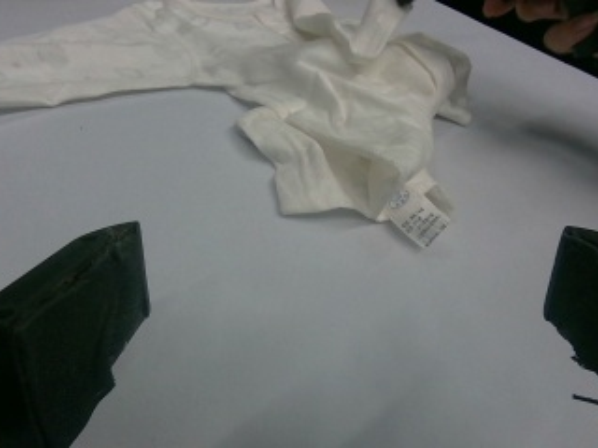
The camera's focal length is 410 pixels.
1. So how far away from us is the spot at pixel (329,430) in this picture? Use centimeters. Reply in plain English.
In this image, the depth of the spot at pixel (329,430) is roughly 13.3 centimetres.
2. Say whether the spot at pixel (408,378) sits closer to the lens than the spot at pixel (384,129) does.
Yes
3. Need depth of the spot at pixel (587,101) from the camera. Use centimeters. Reply in plain English.
The distance between the camera and the spot at pixel (587,101) comes out to 41.9 centimetres.
4. farther from camera: the spot at pixel (574,280) than the spot at pixel (486,167)?
No
5. How far away from the viewer does the spot at pixel (146,335) sit? Use centimeters. Reply in plain English.
Looking through the camera, the spot at pixel (146,335) is about 14.4 centimetres away.
6. In three-dimensional space, how far apart are the spot at pixel (587,101) and the spot at pixel (146,335)? Use centimeters. Reply in plain English.
Between the spot at pixel (587,101) and the spot at pixel (146,335), the distance is 48.3 centimetres.
